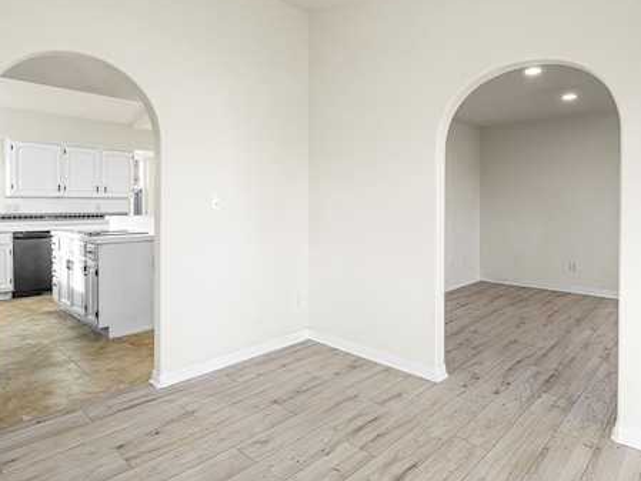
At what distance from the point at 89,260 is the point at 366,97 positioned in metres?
2.93

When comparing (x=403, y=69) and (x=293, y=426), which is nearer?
(x=293, y=426)

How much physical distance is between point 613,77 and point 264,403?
2759mm

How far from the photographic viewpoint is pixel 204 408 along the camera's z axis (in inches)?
104

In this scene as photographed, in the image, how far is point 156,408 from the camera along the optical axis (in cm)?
265

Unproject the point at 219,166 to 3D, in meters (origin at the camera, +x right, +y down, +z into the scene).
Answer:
(-0.74, -0.55, 3.10)

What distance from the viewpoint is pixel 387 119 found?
319 cm

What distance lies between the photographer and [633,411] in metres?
2.29

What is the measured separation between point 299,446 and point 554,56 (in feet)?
8.62

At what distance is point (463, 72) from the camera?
2.79 m

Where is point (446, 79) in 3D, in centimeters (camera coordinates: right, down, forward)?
(88, -113, 286)

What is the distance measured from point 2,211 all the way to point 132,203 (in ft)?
6.00

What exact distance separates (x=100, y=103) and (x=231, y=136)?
12.0 feet

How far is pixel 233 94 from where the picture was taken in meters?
3.15

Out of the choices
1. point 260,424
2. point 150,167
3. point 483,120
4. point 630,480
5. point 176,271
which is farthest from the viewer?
point 150,167

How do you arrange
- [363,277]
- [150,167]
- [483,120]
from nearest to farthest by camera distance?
[363,277]
[483,120]
[150,167]

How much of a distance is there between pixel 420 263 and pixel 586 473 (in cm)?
150

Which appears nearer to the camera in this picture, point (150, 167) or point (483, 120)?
point (483, 120)

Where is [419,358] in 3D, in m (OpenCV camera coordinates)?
(0.72, 0.86, 3.15)

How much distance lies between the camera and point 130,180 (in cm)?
718

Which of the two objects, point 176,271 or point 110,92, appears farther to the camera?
point 110,92

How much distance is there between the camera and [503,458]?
2152 mm

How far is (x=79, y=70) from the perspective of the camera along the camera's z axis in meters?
3.92
